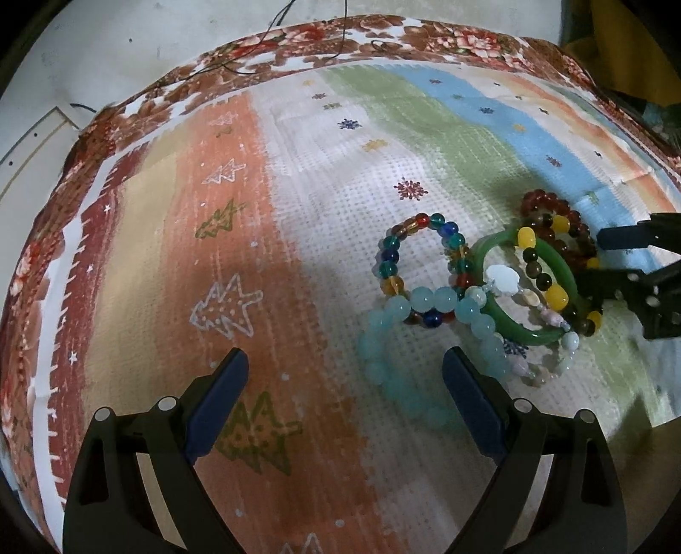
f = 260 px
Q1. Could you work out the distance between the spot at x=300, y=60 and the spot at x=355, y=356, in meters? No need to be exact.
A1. 0.60 m

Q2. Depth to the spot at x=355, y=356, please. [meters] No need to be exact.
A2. The spot at x=355, y=356 sits about 0.11 m away.

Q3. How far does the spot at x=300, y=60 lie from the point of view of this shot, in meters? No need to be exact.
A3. 0.41 m, roughly.

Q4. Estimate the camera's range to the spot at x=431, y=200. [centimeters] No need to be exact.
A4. Close to 16 cm.

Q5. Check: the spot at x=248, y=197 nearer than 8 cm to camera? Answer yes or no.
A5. no

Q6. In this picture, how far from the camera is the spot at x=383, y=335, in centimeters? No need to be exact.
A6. Roughly 12 cm.

